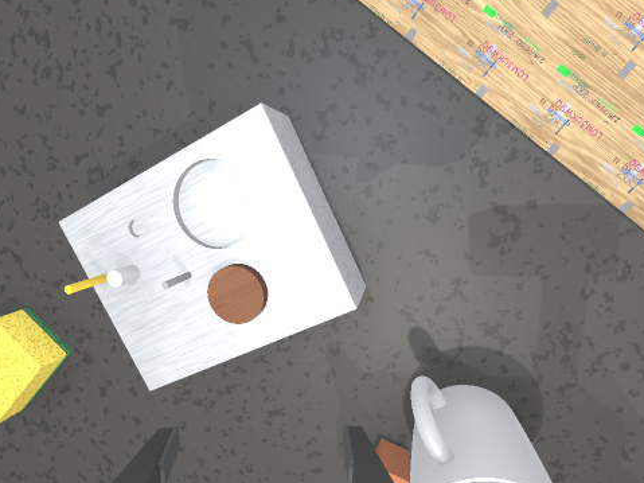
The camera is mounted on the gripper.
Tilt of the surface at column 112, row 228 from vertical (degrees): 90 degrees
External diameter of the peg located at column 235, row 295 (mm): 36 millimeters
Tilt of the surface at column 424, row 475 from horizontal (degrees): 89 degrees
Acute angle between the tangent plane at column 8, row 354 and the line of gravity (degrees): 90 degrees
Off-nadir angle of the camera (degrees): 14 degrees
